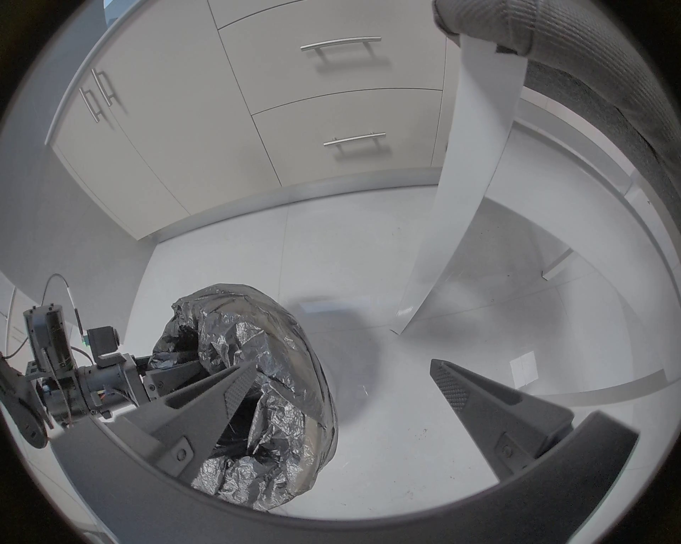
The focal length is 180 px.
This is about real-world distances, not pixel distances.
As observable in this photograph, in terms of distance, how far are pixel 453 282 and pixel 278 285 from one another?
0.446 meters

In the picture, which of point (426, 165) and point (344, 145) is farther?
point (426, 165)

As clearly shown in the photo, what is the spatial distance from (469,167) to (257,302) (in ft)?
0.686

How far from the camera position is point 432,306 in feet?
1.277

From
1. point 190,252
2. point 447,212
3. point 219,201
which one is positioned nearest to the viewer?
point 447,212

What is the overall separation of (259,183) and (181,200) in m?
0.301

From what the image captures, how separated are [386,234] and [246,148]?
0.445 metres

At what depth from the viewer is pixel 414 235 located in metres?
0.491

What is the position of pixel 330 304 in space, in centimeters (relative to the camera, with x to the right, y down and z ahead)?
(-2.3, 7.6, 42.9)

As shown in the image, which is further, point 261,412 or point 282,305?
point 282,305

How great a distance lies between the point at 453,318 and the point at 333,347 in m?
0.275

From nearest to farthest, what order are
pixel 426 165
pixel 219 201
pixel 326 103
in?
1. pixel 326 103
2. pixel 426 165
3. pixel 219 201

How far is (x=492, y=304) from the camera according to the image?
1.192 feet

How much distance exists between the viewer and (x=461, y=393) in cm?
6.2

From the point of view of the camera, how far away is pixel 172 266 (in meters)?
0.594

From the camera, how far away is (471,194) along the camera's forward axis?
8.2 centimetres

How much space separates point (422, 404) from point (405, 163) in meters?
0.597

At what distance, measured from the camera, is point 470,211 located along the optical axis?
9.1 cm

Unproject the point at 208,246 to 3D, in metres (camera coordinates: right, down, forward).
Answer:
(-0.503, -0.100, 0.607)

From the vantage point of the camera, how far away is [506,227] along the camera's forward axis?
0.458 m

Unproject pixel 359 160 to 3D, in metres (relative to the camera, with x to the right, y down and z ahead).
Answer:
(0.054, -0.307, 0.458)

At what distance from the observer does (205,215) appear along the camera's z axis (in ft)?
2.000
